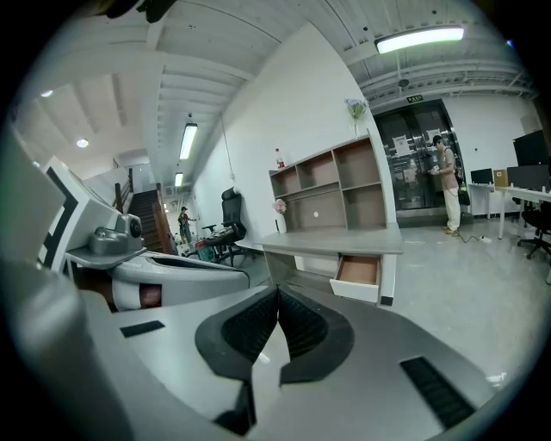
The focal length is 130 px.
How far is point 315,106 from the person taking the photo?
32.75 inches

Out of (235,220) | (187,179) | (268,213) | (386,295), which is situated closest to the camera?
(386,295)

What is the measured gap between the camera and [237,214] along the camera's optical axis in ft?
6.403

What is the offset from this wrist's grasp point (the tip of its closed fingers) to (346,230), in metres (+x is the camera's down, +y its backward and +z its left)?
(0.013, -0.696, -0.458)

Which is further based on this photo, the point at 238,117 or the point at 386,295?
the point at 238,117

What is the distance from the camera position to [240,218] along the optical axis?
2099mm

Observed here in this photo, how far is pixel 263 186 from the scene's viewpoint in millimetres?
1514

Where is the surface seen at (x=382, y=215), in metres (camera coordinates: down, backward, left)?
(-0.031, -0.723, -0.688)

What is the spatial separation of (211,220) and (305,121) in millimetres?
3423

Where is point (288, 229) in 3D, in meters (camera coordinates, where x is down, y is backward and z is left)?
(0.089, -1.256, -0.099)

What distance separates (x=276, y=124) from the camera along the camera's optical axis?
1.151m

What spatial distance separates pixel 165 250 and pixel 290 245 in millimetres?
2591

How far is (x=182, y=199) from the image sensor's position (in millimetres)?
4284

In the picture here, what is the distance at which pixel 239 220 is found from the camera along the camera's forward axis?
6.315ft

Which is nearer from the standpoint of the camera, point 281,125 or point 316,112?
point 316,112

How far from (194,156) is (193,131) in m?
1.748

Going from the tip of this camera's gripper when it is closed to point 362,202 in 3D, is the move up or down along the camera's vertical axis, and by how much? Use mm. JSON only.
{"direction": "up", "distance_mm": 176}

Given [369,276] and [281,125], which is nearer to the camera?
[369,276]

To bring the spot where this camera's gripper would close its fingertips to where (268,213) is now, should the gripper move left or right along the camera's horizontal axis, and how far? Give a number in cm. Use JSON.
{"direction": "left", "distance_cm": 12.0}

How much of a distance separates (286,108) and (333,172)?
0.811 metres

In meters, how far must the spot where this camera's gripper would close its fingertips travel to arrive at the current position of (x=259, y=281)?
1.442

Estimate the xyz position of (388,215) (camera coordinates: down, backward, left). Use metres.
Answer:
(-0.031, -0.694, -0.715)

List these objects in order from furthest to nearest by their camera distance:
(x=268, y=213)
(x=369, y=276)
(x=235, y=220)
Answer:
(x=235, y=220), (x=268, y=213), (x=369, y=276)

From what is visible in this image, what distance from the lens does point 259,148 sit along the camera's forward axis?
142.0 centimetres

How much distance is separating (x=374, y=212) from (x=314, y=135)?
742 mm

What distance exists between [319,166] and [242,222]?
1.540m

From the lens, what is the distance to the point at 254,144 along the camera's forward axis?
146.9 cm
